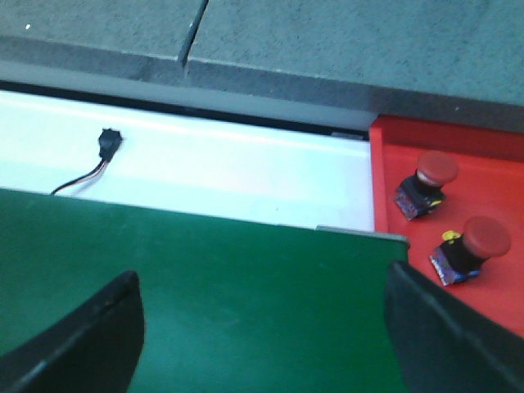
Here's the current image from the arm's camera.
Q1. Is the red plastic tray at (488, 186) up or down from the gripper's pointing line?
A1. Down.

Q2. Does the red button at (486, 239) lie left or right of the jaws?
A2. Right.

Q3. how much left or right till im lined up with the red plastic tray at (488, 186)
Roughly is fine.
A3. 0.25 m right.

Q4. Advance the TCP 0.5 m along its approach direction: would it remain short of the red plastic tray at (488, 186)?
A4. No.

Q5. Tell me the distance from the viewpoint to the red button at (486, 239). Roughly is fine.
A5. Approximately 0.33 m.

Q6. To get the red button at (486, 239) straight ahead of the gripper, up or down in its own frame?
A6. Down.

